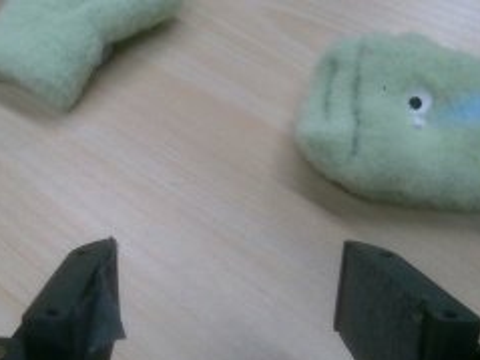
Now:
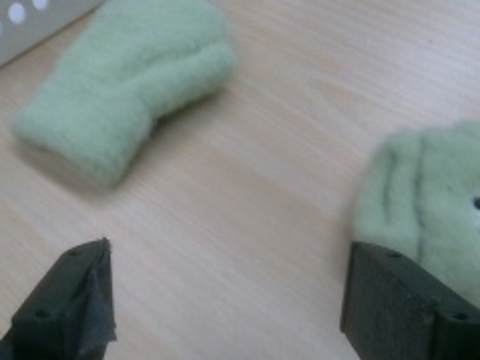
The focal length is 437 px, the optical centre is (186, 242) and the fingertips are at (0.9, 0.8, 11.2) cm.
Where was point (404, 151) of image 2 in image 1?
[343, 58]
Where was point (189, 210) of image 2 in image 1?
[141, 128]
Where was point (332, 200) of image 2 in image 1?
[278, 114]
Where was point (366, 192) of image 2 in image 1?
[308, 98]
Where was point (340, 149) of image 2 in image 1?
[288, 68]
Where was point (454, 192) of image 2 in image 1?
[390, 90]
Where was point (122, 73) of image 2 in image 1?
[73, 1]
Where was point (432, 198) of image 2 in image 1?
[368, 97]
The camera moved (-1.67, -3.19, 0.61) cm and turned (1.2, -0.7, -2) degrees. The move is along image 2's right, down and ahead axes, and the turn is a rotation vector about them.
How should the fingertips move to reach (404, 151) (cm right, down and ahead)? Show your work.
In image 1: (343, 58)
Lens distortion: small
Corrected for the turn = (343, 58) rotated by (-1.2, 0.7, 2) degrees = (354, 74)
Shift in y = 74 − 151 = -77 px
Pixels from centre = 74 − 242 = -168 px
Depth = (focal length × move down − pixels from centre × move ahead) ÷ shift = (437 × (-3.19) − (-168) × 0.61) ÷ (-77) = (-1394.03 − (-102.48)) ÷ (-77) = -1291.55 ÷ (-77) = 16.8 cm
Right of the camera = (x − centre x) × depth ÷ focal length = (404 − 186) × 16.8 ÷ 437 = 8.4 cm
Down from the camera = (y − centre y) × depth ÷ focal length = (151 − 242) × 16.8 ÷ 437 = -3.5 cm
Offset = (right, down, depth) − fingertips = (8.4, -3.5, 16.8) − (0.9, 0.8, 11.2) = (7.5, -4.3, 5.6) cm
Between the fingers? no
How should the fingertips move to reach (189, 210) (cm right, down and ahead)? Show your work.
In image 1: (141, 128)
Lens distortion: small
Corrected for the turn = (141, 128) rotated by (-1.2, 0.7, 2) degrees = (150, 136)
Shift in y = 136 − 210 = -74 px
Pixels from centre = 136 − 242 = -106 px
Depth = (focal length × move down − pixels from centre × move ahead) ÷ shift = (437 × (-3.19) − (-106) × 0.61) ÷ (-74) = (-1394.03 − (-64.66)) ÷ (-74) = -1329.37 ÷ (-74) = 18.0 cm
Right of the camera = (x − centre x) × depth ÷ focal length = (189 − 186) × 18.0 ÷ 437 = 0.1 cm
Down from the camera = (y − centre y) × depth ÷ focal length = (210 − 242) × 18.0 ÷ 437 = -1.3 cm
Offset = (right, down, depth) − fingertips = (0.1, -1.3, 18.0) − (0.9, 0.8, 11.2) = (-0.8, -2.1, 6.8) cm
Between the fingers? no
